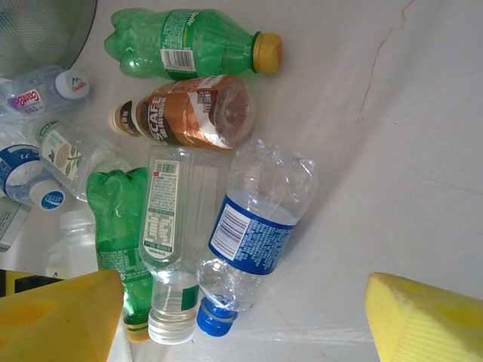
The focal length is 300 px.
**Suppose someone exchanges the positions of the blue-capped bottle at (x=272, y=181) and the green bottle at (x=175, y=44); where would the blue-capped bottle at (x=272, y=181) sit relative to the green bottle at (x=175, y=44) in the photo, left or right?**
Left

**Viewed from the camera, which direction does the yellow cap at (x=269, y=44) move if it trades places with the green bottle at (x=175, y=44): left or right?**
Left

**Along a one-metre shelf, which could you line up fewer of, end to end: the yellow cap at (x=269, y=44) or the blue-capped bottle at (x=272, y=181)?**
The blue-capped bottle

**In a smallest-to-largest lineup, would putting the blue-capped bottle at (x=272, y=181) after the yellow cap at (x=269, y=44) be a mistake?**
No

